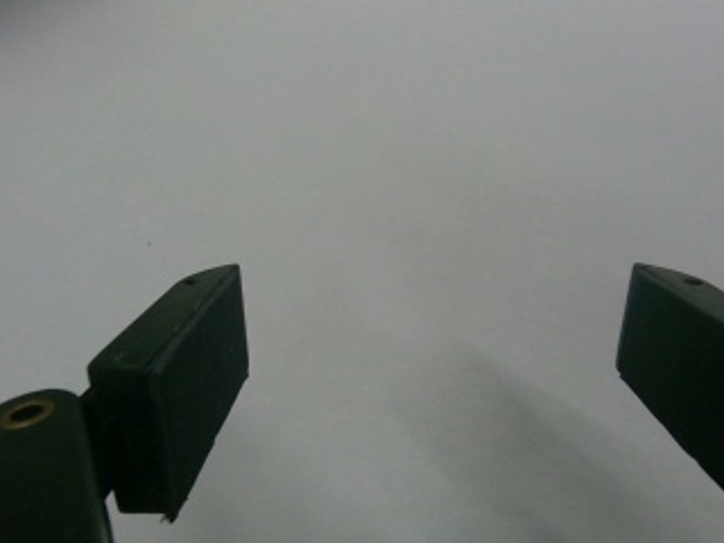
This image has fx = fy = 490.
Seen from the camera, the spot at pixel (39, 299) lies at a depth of 178 mm.
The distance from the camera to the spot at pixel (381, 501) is 122 mm.
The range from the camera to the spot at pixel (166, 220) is 189 mm.
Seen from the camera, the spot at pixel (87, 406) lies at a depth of 69 mm.
